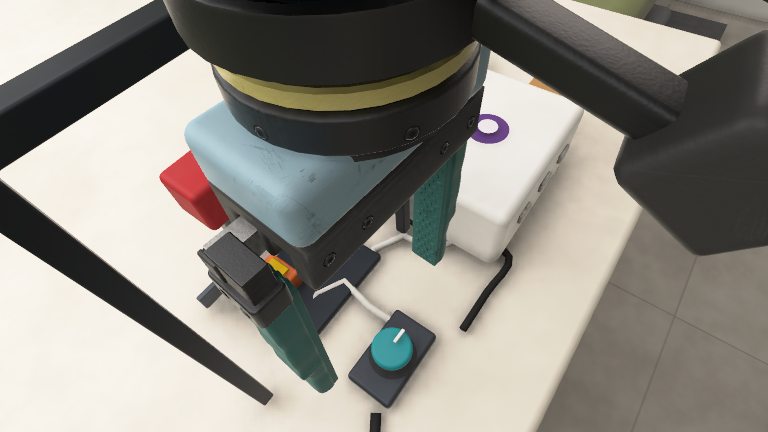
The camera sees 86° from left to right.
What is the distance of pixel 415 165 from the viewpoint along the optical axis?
0.12m

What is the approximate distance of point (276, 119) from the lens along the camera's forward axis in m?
0.08

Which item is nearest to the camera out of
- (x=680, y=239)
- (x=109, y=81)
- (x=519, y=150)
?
(x=680, y=239)

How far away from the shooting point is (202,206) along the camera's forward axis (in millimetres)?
337

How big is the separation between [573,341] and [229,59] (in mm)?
522

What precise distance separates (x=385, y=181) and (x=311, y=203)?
1.15 inches

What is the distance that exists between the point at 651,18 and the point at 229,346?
2236mm

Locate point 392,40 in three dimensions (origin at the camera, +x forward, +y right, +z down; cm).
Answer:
(6.5, 0.1, -2.7)

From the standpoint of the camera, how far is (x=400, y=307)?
529 millimetres

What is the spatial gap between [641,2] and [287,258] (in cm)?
167.1

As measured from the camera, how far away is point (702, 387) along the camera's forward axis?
1128 millimetres

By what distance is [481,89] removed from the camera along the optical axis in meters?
0.13

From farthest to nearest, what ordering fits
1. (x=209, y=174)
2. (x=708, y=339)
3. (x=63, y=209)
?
1. (x=708, y=339)
2. (x=63, y=209)
3. (x=209, y=174)

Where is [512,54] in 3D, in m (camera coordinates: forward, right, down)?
(0.071, 0.022, -0.028)

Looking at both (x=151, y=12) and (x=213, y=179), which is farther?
(x=151, y=12)

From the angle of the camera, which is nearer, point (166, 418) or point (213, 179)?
point (213, 179)

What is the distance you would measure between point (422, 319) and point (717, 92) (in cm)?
48.1

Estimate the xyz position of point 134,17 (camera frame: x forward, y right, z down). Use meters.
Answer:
(0.177, -0.107, -0.085)

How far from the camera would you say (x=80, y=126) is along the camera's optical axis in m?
0.77

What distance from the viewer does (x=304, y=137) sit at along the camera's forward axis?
84mm

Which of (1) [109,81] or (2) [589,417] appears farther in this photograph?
(2) [589,417]

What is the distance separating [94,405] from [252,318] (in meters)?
0.51

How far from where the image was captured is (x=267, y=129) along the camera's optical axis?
0.282 ft
